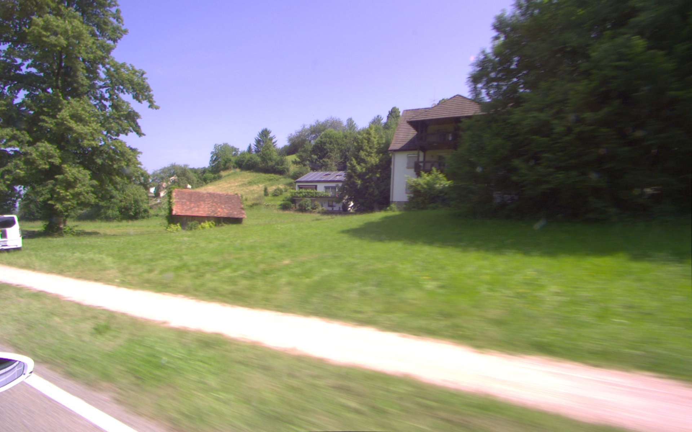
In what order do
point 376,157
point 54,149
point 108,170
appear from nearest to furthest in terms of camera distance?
point 54,149 < point 108,170 < point 376,157

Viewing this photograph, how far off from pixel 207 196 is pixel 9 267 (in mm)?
22417

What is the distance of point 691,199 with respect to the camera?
14.6m

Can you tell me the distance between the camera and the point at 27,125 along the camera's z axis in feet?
92.1

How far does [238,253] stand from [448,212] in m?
16.8

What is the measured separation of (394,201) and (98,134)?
29059 millimetres

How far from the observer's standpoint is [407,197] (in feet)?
112

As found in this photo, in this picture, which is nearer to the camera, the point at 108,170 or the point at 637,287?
the point at 637,287

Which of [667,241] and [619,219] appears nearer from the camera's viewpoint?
[667,241]

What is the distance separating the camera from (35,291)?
766 centimetres

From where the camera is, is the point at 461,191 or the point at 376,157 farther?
the point at 376,157

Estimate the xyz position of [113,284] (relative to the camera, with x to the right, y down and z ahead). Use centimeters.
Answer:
(-619, 157, 940)

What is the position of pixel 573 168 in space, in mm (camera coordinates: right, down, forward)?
(9205, -2119, 14331)

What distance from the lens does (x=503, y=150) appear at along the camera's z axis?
1678 centimetres

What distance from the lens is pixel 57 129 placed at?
28.0 metres

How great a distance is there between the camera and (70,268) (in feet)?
38.0

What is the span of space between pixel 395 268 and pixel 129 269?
8231 mm

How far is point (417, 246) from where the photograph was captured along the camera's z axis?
14.0 meters

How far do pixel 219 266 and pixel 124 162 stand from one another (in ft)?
89.6

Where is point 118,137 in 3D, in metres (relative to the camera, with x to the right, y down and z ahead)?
(-21.67, -7.80, 33.59)

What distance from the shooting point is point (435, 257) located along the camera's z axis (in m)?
11.4

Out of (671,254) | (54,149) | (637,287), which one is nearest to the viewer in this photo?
(637,287)

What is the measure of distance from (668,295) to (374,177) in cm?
3676
